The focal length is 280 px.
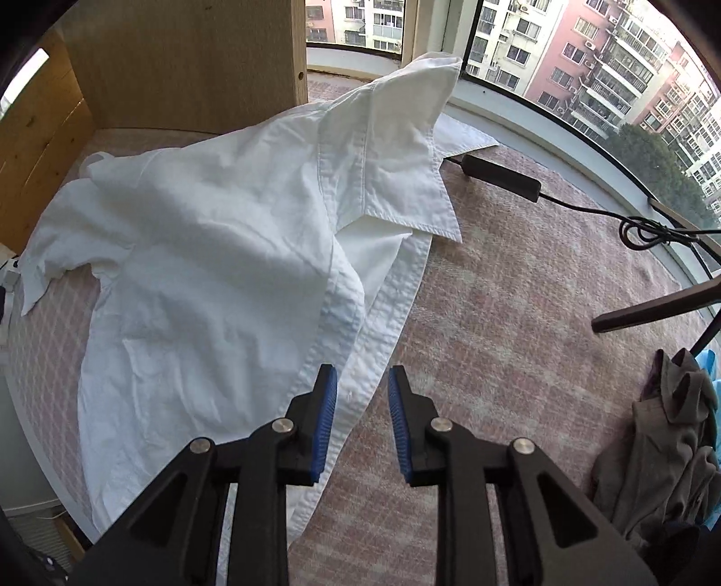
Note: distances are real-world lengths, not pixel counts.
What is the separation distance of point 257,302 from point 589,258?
0.936 ft

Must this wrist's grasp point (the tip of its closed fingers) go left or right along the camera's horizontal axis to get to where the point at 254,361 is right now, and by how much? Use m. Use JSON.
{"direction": "left", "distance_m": 0.071}

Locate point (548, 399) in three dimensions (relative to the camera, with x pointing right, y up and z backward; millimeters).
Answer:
(147, -79, -172)

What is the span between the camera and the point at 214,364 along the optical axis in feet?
0.557

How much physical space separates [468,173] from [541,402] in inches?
7.76

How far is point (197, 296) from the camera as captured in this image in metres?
0.175

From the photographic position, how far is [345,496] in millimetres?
166

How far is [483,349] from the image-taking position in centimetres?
18.4

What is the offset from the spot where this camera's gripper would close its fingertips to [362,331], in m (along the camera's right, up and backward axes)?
(-0.001, 0.015, -0.057)

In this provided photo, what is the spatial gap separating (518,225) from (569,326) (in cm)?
9.6

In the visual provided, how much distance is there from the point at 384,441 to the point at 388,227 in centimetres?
15.4

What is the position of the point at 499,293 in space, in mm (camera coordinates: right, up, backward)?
(104, 5, -191)

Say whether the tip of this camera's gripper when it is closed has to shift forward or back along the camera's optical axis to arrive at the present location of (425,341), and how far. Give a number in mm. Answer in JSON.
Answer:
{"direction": "forward", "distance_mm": 58}

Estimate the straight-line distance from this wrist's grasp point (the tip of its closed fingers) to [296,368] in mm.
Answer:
59

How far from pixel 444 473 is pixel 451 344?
13.1cm

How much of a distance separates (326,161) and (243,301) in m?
0.123

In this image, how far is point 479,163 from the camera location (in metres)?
0.196

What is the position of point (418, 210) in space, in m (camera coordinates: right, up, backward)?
(0.044, 0.068, -0.202)

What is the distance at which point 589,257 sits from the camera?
0.191m

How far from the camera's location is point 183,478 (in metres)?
0.053

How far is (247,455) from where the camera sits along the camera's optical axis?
0.205 feet

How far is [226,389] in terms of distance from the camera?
0.167 meters
